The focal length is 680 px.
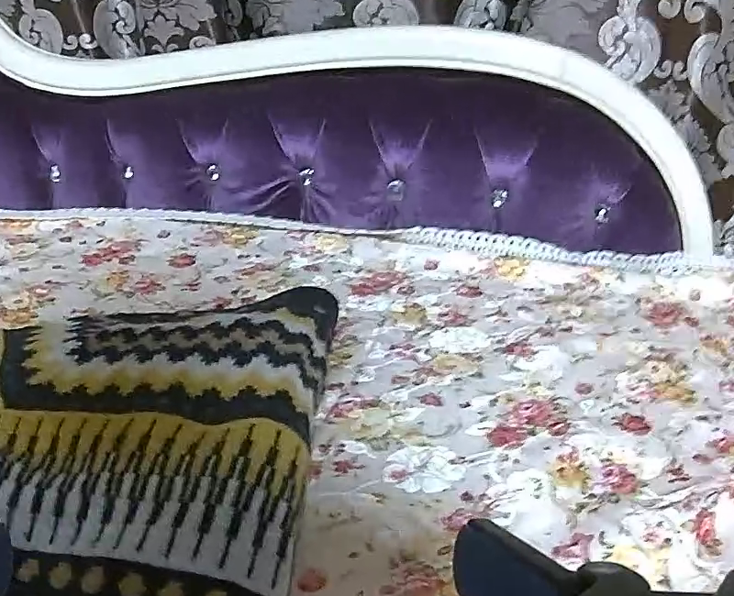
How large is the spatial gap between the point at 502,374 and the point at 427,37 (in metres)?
0.34

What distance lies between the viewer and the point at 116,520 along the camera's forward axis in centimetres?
26.4

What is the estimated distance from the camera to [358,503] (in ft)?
1.09

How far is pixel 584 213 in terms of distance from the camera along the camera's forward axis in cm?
61.5

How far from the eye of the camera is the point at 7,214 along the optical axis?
0.68 metres

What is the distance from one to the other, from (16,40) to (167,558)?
67.9 cm

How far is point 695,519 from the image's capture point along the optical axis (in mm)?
317

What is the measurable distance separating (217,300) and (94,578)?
30.3cm

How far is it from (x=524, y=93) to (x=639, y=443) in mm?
350

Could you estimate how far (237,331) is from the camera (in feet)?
1.22

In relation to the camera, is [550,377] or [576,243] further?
[576,243]

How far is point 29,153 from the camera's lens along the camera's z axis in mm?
687

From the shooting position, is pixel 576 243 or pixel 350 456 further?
pixel 576 243

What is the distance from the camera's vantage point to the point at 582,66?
0.60 meters

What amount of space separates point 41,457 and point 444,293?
1.140 feet

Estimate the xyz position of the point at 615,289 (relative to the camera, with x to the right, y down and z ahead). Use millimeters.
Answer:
(222, -12, 579)

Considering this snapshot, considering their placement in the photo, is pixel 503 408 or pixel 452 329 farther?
pixel 452 329

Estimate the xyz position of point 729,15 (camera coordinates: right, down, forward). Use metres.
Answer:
(0.363, -0.278, 0.556)

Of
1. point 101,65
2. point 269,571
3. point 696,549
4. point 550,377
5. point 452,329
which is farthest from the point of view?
point 101,65

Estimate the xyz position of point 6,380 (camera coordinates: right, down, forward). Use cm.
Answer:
(-19.3, 4.3, 33.0)

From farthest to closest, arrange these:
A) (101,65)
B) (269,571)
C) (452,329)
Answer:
(101,65) → (452,329) → (269,571)

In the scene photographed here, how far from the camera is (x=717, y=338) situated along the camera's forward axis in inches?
19.92

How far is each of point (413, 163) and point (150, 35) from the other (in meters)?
0.32
